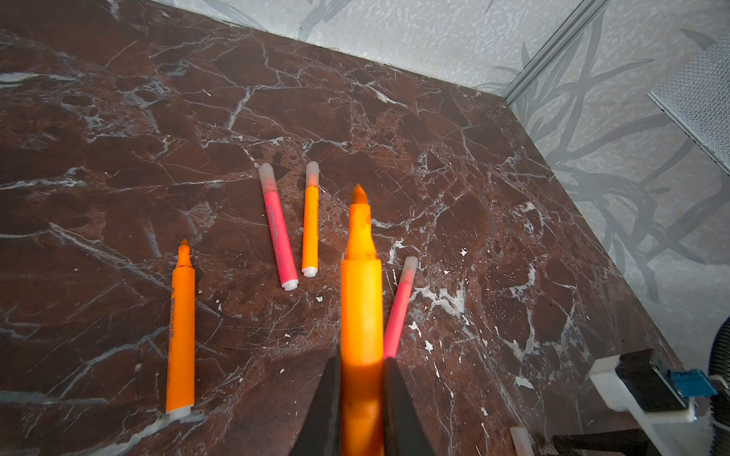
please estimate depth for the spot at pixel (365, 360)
Approx. 0.086 metres.

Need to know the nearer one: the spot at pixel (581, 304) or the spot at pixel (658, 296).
The spot at pixel (581, 304).

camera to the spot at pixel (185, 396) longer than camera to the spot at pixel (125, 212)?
No.

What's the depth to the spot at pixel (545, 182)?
Approx. 0.570 metres.

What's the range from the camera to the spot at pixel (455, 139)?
Approx. 0.497 metres.

